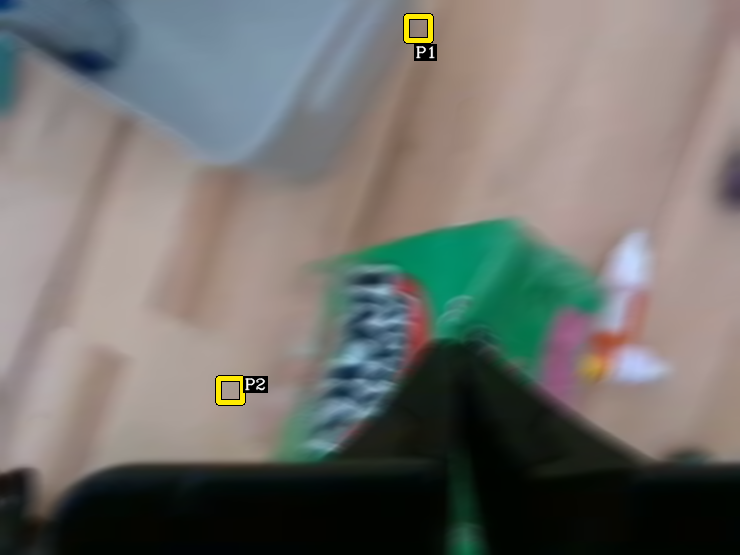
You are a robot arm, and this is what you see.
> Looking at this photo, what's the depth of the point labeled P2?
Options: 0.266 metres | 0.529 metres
0.266 metres
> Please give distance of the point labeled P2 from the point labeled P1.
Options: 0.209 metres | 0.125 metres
0.209 metres
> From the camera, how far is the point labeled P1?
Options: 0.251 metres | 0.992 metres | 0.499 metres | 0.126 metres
0.251 metres
